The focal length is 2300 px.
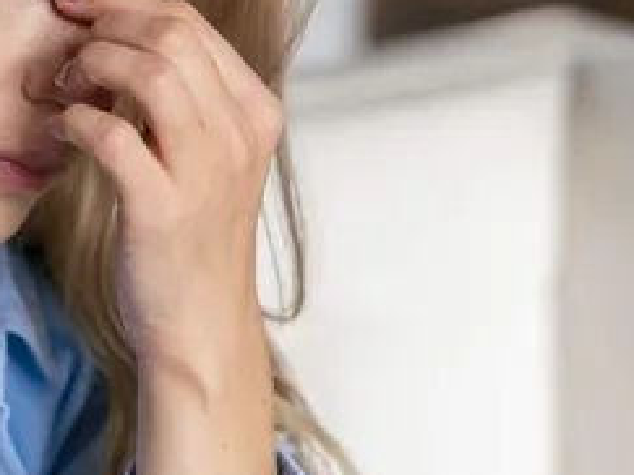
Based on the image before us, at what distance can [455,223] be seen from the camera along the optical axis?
1832 mm

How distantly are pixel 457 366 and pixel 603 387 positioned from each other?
0.45 feet

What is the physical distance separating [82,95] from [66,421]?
285 mm

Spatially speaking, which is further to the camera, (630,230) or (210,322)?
(630,230)

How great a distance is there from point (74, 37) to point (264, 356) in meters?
0.20

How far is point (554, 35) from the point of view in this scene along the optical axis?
6.80 ft

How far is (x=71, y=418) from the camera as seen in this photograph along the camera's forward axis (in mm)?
1424

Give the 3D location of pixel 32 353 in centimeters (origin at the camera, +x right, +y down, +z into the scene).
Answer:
(-17, 7, 139)

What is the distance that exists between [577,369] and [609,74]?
25 cm

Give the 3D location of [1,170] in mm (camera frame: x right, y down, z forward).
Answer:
(-167, -35, 1213)

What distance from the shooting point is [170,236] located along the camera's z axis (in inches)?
47.3

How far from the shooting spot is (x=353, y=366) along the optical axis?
1.75m

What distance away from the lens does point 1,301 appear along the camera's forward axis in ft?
4.53

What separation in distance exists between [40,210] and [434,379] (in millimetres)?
475

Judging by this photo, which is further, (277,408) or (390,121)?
(390,121)

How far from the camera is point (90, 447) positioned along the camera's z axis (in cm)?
142

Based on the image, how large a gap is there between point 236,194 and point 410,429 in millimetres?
609

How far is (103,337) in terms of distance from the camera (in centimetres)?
141

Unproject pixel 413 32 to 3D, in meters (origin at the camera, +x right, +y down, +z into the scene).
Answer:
(0.20, -0.42, 4.71)

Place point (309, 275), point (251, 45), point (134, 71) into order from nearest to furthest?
point (134, 71)
point (251, 45)
point (309, 275)

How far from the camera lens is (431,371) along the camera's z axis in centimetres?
181

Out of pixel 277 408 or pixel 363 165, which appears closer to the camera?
pixel 277 408

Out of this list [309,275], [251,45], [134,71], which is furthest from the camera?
[309,275]
